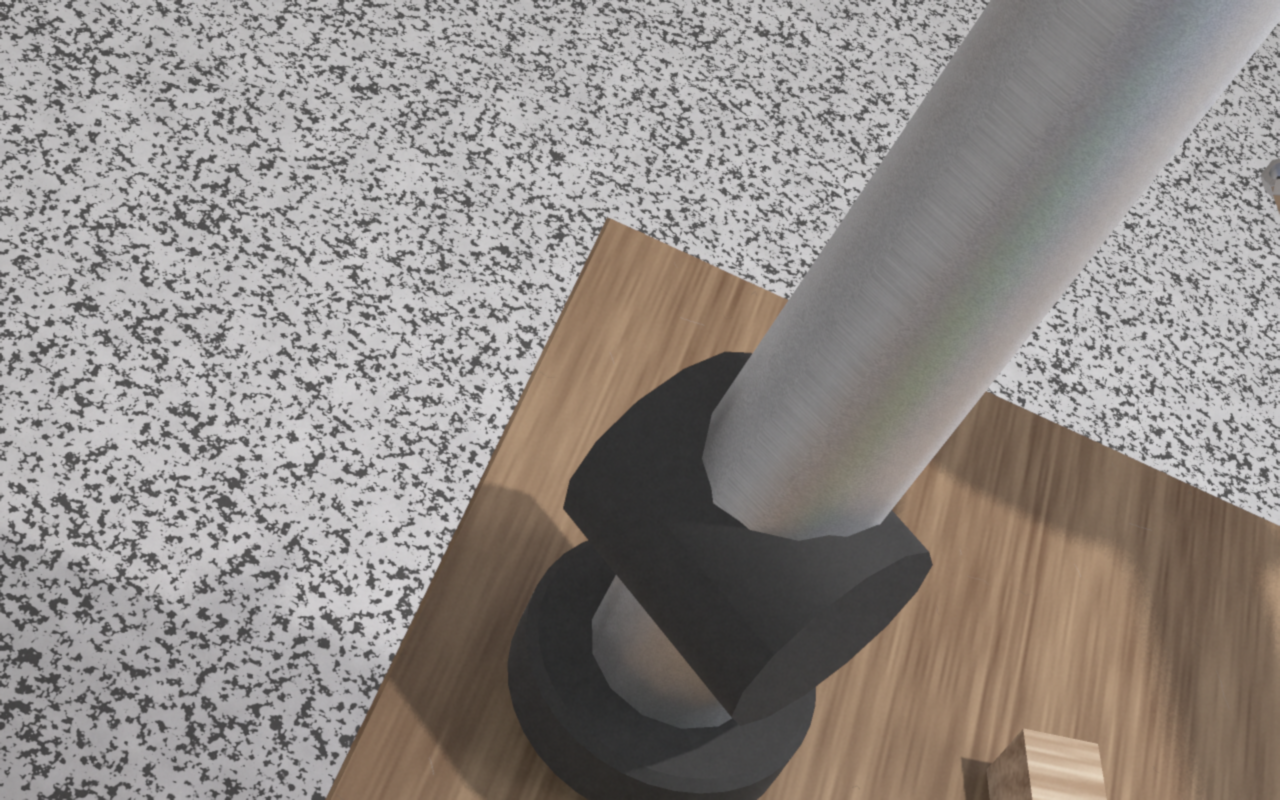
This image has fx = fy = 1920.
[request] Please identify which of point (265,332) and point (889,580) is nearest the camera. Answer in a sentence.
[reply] Comparing how far point (265,332) and point (889,580) are from the camera, the nearer is point (889,580).
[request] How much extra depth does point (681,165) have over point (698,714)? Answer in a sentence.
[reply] The offset in depth of point (681,165) relative to point (698,714) is 1.48 m.
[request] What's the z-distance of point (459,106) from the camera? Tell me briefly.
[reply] From the lens, point (459,106) is about 2.16 m away.
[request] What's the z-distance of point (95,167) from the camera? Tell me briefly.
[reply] Looking through the camera, point (95,167) is about 1.93 m away.
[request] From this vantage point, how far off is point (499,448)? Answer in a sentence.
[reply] In this image, the depth of point (499,448) is roughly 0.85 m.
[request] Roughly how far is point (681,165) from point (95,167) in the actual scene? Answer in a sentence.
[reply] The real-world distance between point (681,165) and point (95,167) is approximately 0.67 m.
